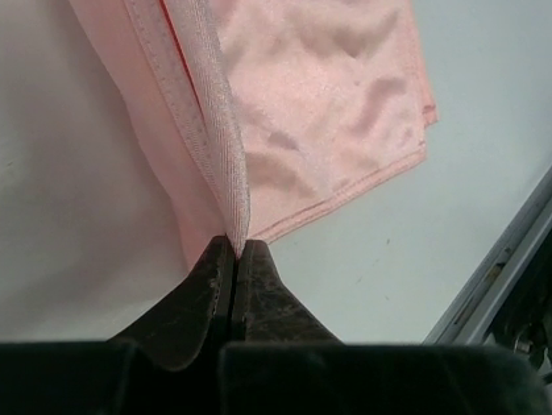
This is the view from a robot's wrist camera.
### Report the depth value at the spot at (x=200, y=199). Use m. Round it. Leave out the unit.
0.18

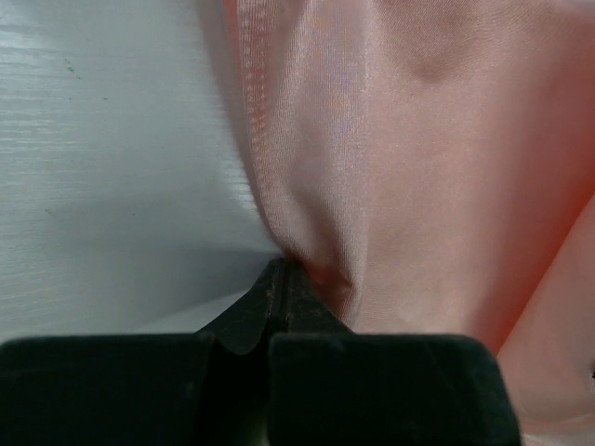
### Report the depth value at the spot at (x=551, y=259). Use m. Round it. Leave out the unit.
0.20

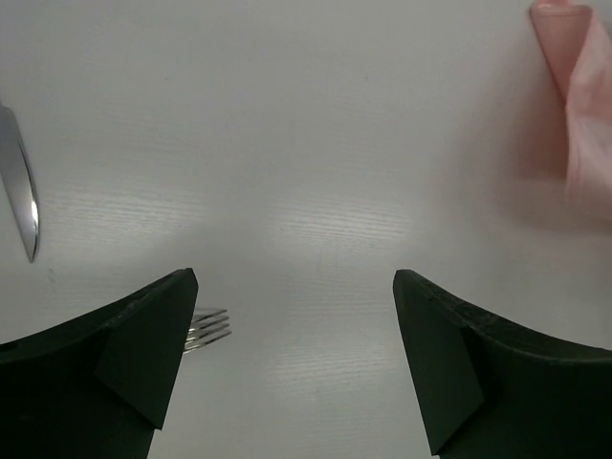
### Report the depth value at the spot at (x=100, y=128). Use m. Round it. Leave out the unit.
0.29

